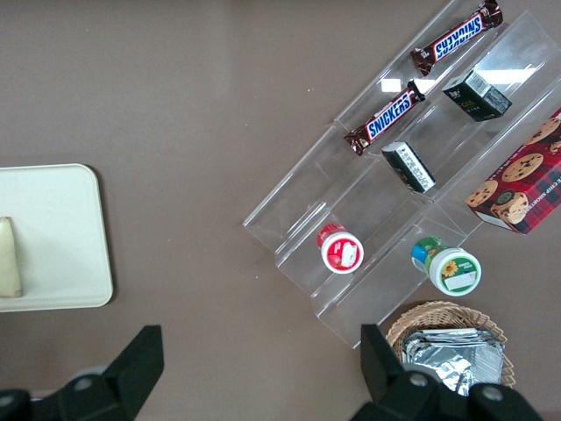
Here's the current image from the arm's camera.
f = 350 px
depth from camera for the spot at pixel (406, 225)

Approx. 52.0 cm

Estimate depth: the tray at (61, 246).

Approx. 62.3 cm

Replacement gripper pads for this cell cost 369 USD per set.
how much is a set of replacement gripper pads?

A set costs 369 USD.

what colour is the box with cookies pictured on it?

It's mostly red with a dark plaid pattern.

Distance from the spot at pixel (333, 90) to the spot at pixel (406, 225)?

Approx. 24.9 cm

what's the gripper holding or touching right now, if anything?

nothing

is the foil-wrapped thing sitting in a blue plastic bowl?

No, it's in a brown woven basket.

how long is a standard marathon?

A standard marathon is about 42.195 km long.

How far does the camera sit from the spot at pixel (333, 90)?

Approx. 57.5 cm

